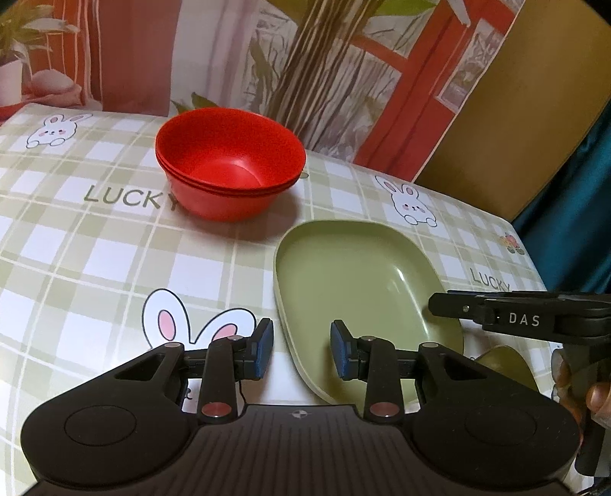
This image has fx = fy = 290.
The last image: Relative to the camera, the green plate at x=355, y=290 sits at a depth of 21.7 cm.
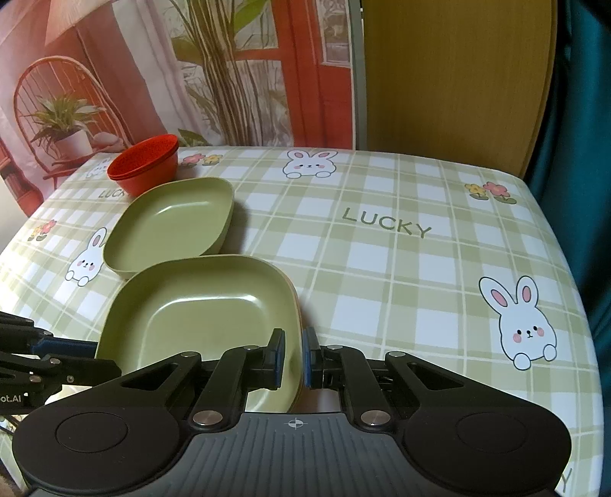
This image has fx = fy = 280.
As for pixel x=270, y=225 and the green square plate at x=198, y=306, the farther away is pixel x=270, y=225.
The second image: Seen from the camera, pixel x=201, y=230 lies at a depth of 30.4 cm.
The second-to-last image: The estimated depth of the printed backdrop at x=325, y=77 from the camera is 31.1 cm.
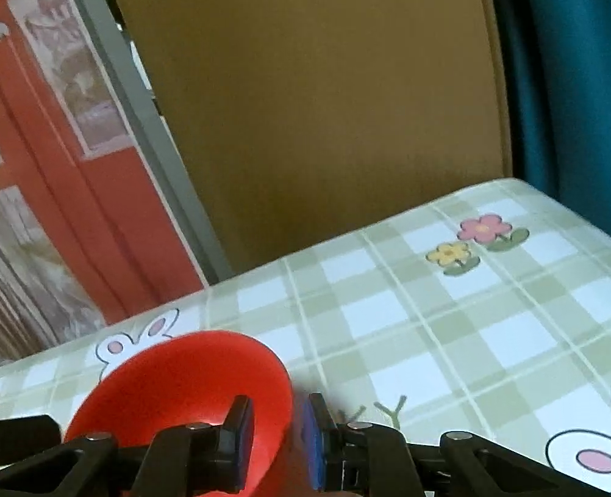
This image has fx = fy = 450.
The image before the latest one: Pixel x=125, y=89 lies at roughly 43.2 cm from the camera.
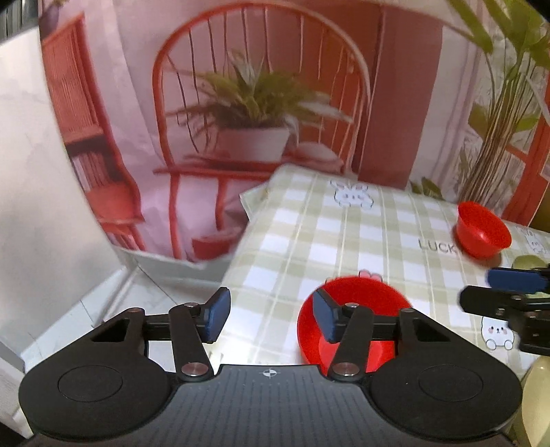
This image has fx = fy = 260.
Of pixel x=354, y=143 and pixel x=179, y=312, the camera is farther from pixel x=354, y=143.
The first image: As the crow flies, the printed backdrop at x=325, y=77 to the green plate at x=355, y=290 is 27.2 cm.
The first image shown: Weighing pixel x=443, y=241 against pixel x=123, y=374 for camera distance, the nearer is pixel x=123, y=374.
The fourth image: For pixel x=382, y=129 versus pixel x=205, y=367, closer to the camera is pixel x=205, y=367.
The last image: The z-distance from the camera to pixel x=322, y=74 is 37.1 cm.
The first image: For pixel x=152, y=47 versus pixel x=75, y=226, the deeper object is pixel x=152, y=47.
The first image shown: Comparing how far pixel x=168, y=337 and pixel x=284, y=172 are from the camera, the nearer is pixel x=168, y=337.
